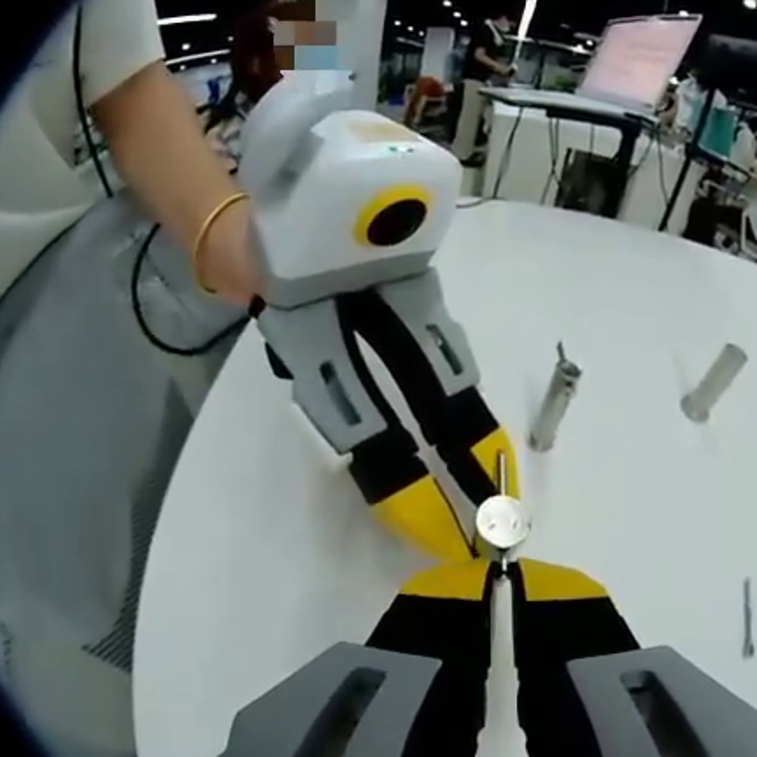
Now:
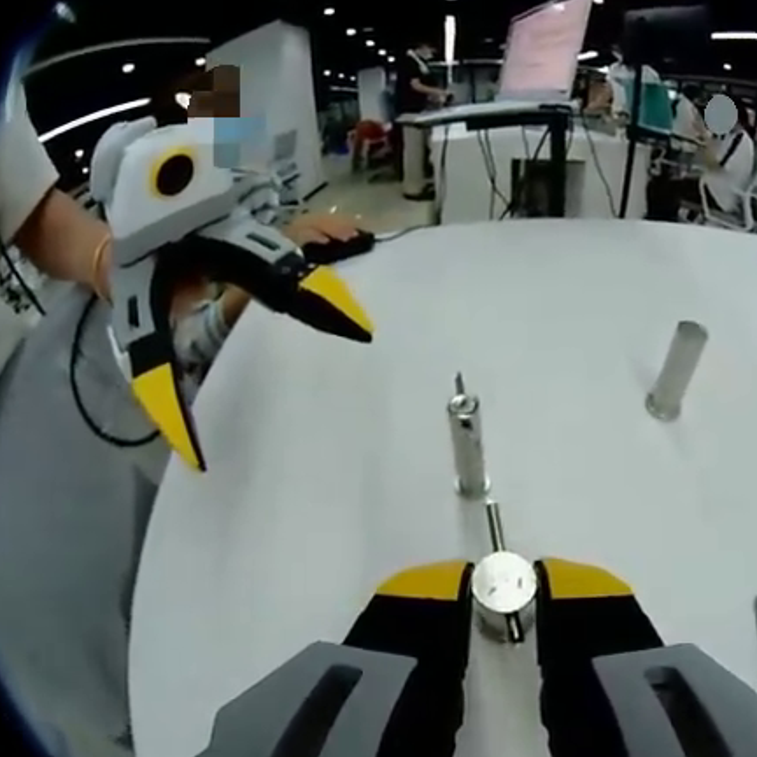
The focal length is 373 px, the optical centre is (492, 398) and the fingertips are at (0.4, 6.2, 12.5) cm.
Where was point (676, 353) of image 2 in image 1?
[718, 369]
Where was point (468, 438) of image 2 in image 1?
[566, 398]
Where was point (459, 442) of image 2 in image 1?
[556, 399]
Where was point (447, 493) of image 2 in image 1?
[516, 442]
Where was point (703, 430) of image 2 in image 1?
[725, 438]
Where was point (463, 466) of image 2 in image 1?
[543, 420]
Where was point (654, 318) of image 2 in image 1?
[698, 333]
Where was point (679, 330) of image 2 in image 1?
[725, 350]
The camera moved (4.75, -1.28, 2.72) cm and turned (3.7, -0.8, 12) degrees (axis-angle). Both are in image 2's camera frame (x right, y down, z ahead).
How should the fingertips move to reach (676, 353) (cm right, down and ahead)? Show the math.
Match in image 1: (718, 369)
Lens distortion: too large to triangulate
Depth by eye ~ 19.4 cm
Right of the camera ~ 10.5 cm
Down from the camera ~ -2.6 cm
From the fingertips = (right, down, depth) - fingertips = (10.5, -2.6, 19.4) - (0.4, 6.2, 12.5) = (10.1, -8.8, 6.9) cm
Between the fingers? no
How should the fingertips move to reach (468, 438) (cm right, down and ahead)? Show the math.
Match in image 1: (566, 398)
Lens distortion: small
Without the rotation = (566, 398) rotated by (-3.7, 0.8, -12) degrees = (572, 406)
Parallax in x = 572 - 468 = 104 px
Pixels from centre = 572 - 492 = 80 px
Depth = (focal length * move right - pixels from centre * move ahead) / parallax = (373 * 4.75 - 80 * 2.72) / 104 = (1771.75 - 217.6) / 104 = 1554.15 / 104 = 14.9 cm
Right of the camera = (x - centre x) * depth / focal length = (468 - 492) * 14.9 / 373 = -1.0 cm
Down from the camera = (y - centre y) * depth / focal length = (438 - 398) * 14.9 / 373 = 1.6 cm
From the fingertips = (right, down, depth) - fingertips = (-1.0, 1.6, 14.9) - (0.4, 6.2, 12.5) = (-1.4, -4.6, 2.4) cm
Between the fingers? no
